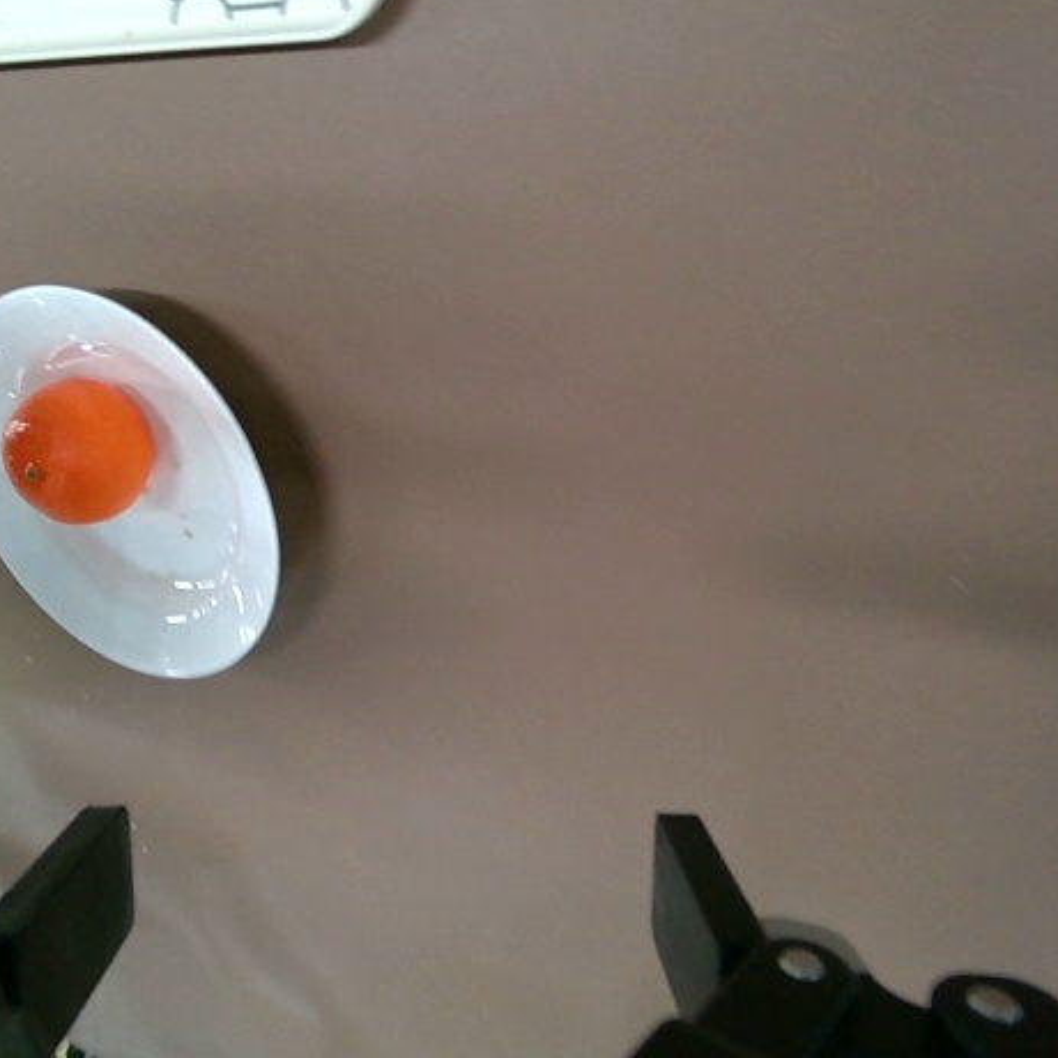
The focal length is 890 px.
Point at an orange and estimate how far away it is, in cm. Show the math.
Location: (79, 449)
Endpoints: (13, 484), (145, 418)
Apparent size = √((145 - 13)² + (484 - 418)²) = 148 px
True size ≈ 7.3 cm
Depth = focal length × true size / apparent size = 890 × 7.3 / 148 = 43.9 cm
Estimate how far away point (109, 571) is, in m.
0.54
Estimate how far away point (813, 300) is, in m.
0.32
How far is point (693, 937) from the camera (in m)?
0.12
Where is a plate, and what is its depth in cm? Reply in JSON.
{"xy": [198, 589], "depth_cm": 51.3}
